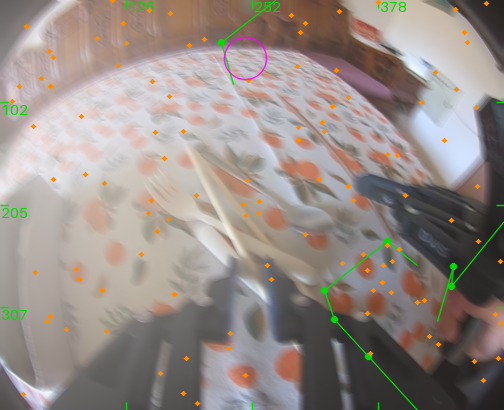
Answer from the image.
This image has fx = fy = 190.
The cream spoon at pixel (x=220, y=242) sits 13.9 cm from the camera.
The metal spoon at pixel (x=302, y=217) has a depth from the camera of 16.0 cm.
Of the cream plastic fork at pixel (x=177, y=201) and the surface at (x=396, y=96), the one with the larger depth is the surface at (x=396, y=96).
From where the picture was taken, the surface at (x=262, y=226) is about 15.6 cm away.
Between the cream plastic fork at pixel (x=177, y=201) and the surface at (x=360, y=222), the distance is 17.2 cm.
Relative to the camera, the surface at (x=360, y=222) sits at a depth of 16.7 cm.
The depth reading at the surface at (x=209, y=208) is 15.9 cm.
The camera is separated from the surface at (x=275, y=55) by 40.1 cm.
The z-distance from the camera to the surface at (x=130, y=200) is 15.5 cm.
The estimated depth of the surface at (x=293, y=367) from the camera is 10.4 cm.
